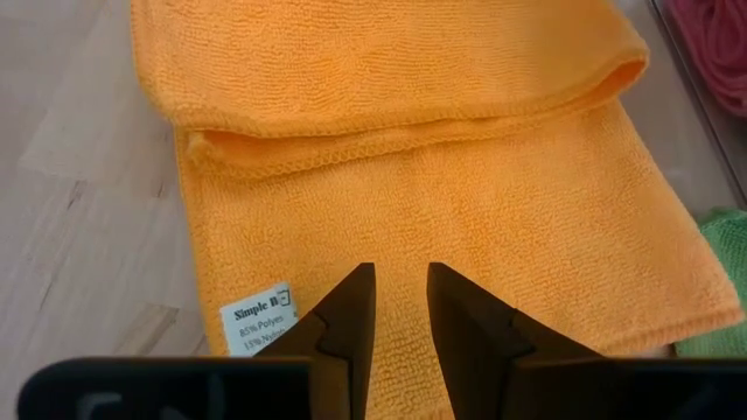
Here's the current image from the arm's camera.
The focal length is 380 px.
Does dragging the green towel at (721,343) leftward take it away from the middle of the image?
no
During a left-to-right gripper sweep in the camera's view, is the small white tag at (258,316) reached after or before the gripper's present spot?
before
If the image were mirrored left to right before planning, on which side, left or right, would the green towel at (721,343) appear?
left
